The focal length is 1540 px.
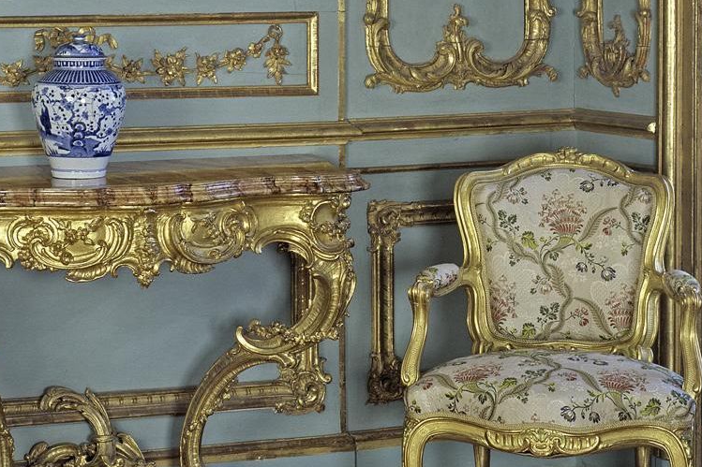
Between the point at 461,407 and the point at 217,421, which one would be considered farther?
the point at 217,421

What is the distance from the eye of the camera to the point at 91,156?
3666 mm

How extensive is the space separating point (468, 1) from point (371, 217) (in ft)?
2.27

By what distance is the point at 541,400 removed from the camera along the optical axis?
3544 millimetres

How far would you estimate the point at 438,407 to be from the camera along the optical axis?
144 inches

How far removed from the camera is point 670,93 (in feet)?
14.0

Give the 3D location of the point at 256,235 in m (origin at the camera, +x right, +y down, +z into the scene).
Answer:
(-0.23, 0.00, 3.77)

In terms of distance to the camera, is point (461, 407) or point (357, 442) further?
point (357, 442)

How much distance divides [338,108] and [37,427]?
1214 millimetres

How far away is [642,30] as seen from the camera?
4340mm

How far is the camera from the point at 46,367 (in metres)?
4.11

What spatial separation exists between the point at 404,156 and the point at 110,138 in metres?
1.04

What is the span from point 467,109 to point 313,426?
1023mm

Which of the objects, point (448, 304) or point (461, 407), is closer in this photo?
point (461, 407)

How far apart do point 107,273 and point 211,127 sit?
0.72m

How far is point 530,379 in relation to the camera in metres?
3.62

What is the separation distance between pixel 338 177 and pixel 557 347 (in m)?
0.76

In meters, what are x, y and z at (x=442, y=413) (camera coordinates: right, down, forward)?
(0.22, 0.43, 3.65)

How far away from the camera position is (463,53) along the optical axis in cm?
449

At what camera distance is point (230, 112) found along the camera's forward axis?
421cm

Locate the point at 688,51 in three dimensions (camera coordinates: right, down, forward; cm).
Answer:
(92, -50, 423)
